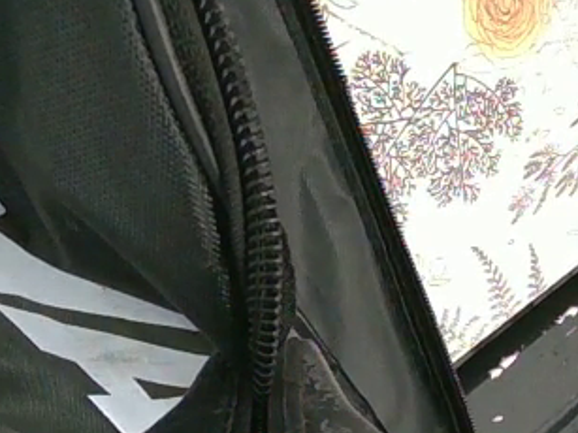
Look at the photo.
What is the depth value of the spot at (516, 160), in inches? Approximately 11.2 inches
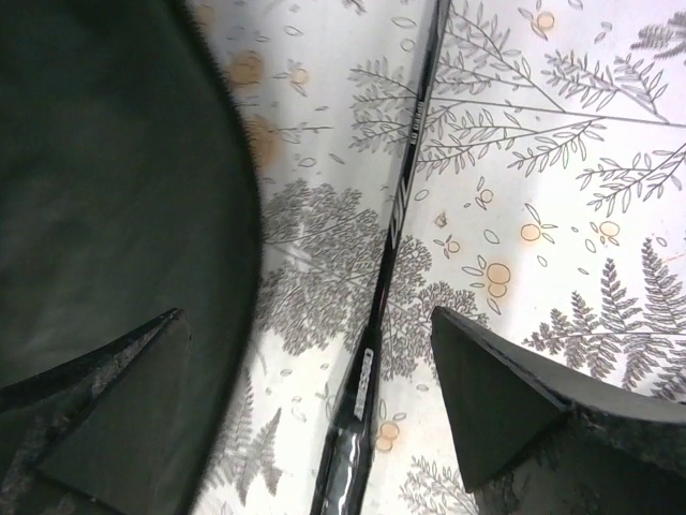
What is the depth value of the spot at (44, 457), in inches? Approximately 2.6 inches
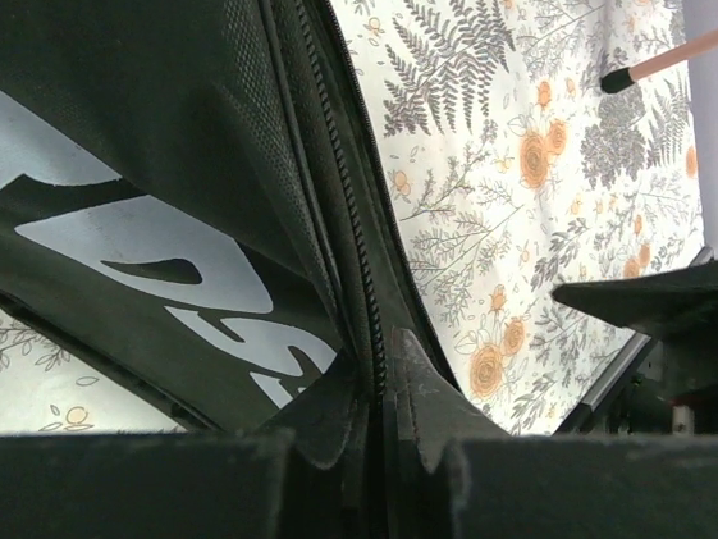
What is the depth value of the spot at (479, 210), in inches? Approximately 15.4 inches
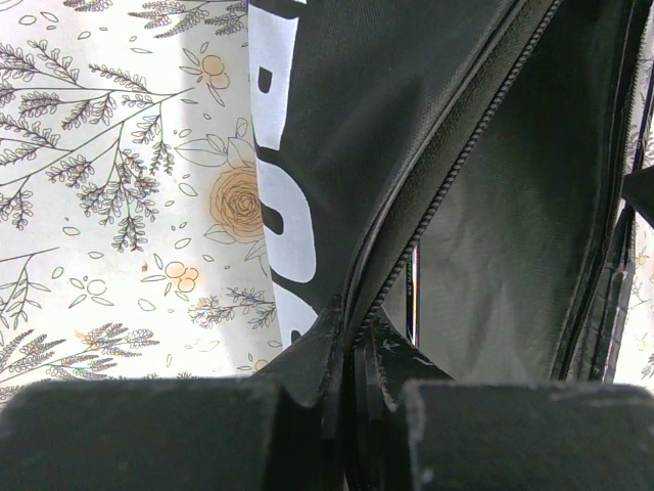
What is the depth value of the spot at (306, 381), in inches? Approximately 3.0 inches
